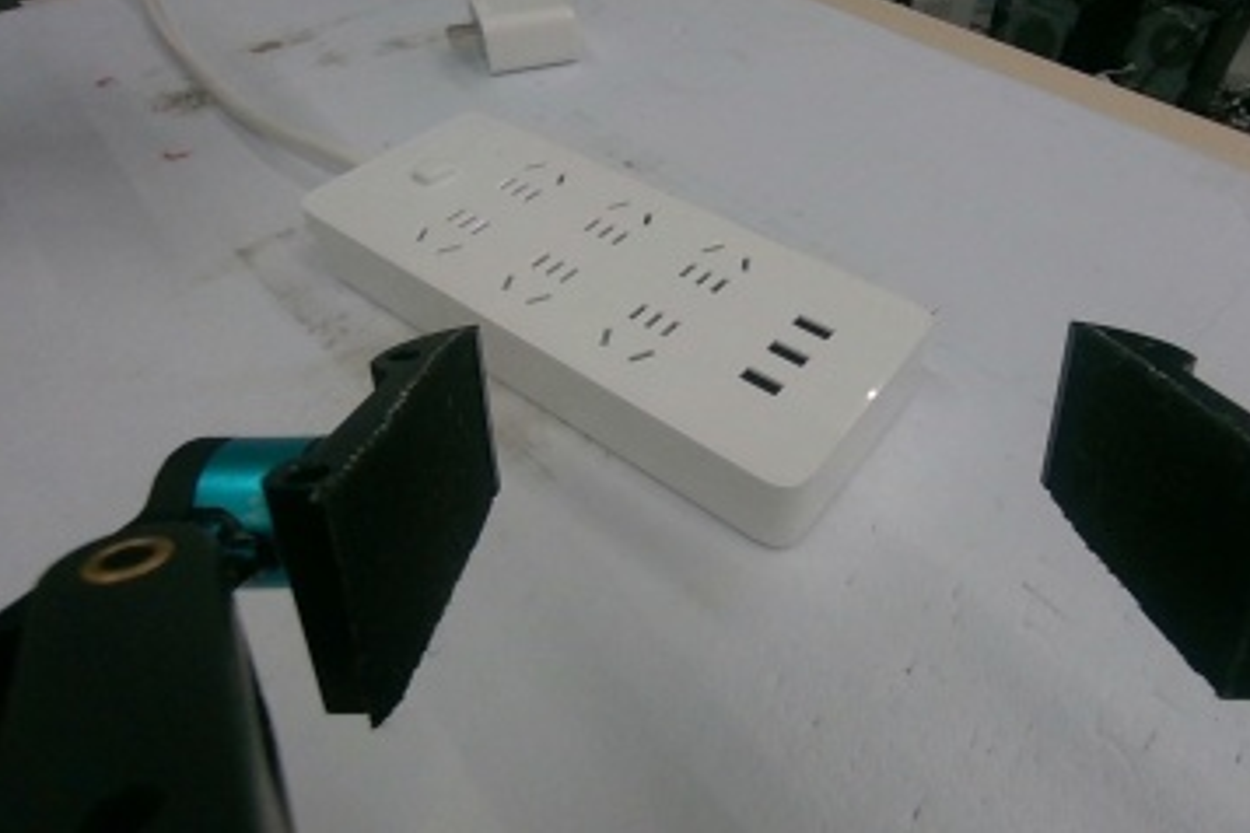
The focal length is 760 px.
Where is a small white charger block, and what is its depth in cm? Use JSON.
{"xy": [519, 29], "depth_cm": 39.1}
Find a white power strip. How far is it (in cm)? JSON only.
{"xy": [617, 309], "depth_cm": 23.6}
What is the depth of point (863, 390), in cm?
21.4
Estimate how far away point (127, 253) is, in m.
0.299
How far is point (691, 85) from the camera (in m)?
0.397
